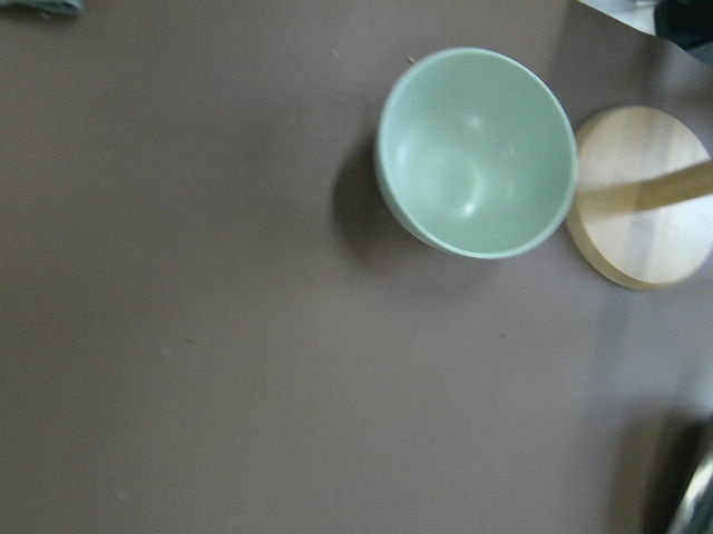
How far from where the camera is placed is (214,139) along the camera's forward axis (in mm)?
327

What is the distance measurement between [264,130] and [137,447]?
0.680ft

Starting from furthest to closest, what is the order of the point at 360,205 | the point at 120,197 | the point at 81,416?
1. the point at 360,205
2. the point at 120,197
3. the point at 81,416

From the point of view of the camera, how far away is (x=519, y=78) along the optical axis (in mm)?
327

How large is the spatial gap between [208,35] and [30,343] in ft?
0.71

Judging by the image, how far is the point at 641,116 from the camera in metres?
0.40

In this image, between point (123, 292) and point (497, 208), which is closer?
point (123, 292)

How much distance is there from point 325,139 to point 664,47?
0.32 m

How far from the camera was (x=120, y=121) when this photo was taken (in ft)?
1.03

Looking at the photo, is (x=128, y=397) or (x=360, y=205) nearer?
(x=128, y=397)

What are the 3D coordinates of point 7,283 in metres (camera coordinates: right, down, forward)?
(-0.195, 0.010, 0.285)

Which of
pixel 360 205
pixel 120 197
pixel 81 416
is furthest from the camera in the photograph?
pixel 360 205

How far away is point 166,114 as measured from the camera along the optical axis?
0.32m

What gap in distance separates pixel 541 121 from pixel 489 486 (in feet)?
0.81

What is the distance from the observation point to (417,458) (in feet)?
1.10

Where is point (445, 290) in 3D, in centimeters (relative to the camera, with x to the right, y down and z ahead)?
(6.0, 1.8, 35.7)

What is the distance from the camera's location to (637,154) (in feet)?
1.30

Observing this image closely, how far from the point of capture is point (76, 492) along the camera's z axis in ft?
0.92

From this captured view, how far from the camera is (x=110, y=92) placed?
1.027ft

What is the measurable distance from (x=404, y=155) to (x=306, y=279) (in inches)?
4.25

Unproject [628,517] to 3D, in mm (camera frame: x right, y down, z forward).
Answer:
(198, 185, 375)

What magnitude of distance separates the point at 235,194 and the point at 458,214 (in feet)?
0.49
